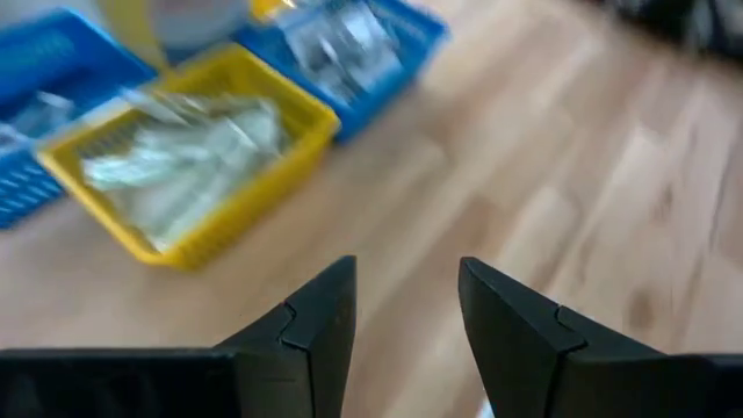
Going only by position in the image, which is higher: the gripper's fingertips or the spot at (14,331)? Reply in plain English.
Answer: The gripper's fingertips are higher in the image.
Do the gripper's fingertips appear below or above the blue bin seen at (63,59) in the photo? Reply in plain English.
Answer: The gripper's fingertips appear below the blue bin seen at (63,59) in the photo.
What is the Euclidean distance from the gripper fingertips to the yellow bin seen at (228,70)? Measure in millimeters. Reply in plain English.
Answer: About 259 millimetres from the yellow bin seen at (228,70).
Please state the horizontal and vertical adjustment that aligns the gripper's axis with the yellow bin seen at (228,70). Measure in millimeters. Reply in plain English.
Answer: To center the yellow bin seen at (228,70) on the tool axis, the gripper moves 126 millimetres to the left and 60 millimetres up.
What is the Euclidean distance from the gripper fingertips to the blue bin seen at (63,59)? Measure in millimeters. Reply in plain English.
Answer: About 357 millimetres from the blue bin seen at (63,59).
